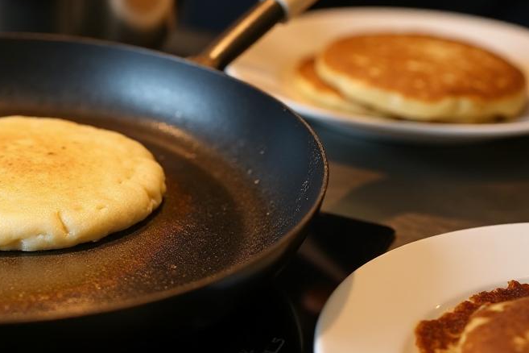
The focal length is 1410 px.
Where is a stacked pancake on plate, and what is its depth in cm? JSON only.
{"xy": [414, 79], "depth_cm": 69.4}
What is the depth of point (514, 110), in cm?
69.9
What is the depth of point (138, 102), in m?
0.686
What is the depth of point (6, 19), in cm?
70.5
